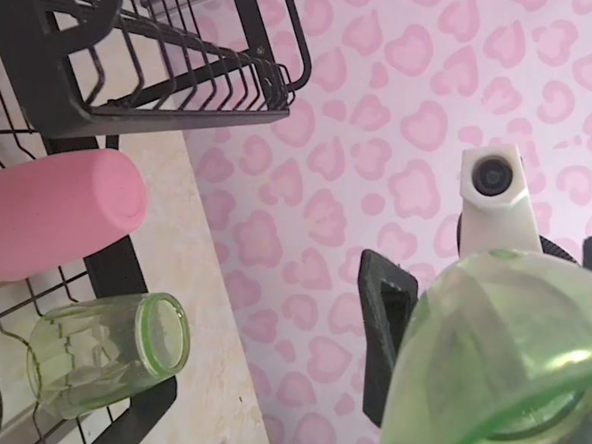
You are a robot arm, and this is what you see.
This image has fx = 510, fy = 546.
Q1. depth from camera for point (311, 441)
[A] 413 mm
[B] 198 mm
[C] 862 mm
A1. [C] 862 mm

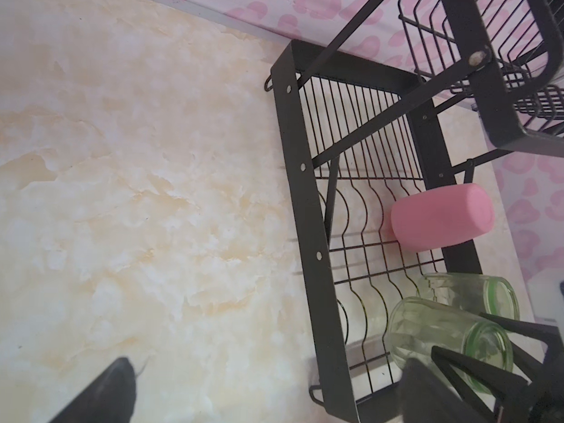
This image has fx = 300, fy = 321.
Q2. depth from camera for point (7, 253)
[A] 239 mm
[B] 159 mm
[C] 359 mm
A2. [A] 239 mm

